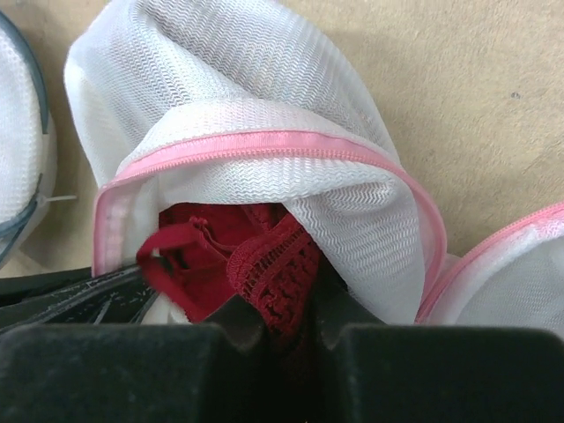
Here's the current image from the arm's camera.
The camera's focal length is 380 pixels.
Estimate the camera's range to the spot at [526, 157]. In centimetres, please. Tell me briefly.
The depth of the spot at [526, 157] is 13.9 cm.
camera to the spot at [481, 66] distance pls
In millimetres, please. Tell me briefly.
The range from the camera to the spot at [481, 66] is 141 mm.
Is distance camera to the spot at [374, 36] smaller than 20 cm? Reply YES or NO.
YES
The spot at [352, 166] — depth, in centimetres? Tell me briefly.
Looking through the camera, the spot at [352, 166] is about 9.7 cm away.
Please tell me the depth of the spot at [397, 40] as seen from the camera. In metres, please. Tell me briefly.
From the viewpoint of this photo, the spot at [397, 40] is 0.155 m away.
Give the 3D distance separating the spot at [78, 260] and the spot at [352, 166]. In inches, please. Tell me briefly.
Going straight from the spot at [78, 260] to the spot at [352, 166] covers 9.9 in.
